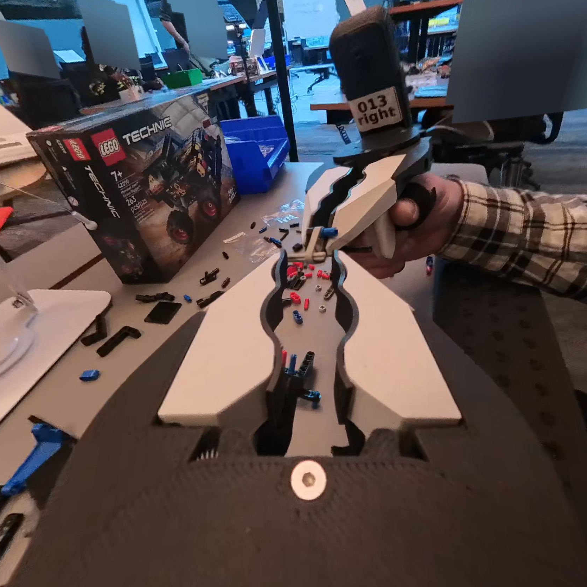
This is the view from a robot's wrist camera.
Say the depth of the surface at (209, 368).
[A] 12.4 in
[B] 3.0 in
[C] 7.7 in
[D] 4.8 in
B
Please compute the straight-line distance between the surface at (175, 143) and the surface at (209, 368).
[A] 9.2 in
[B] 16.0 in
B
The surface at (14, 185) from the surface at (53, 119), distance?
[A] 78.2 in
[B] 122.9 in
B
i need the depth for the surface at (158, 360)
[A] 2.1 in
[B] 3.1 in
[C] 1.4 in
B
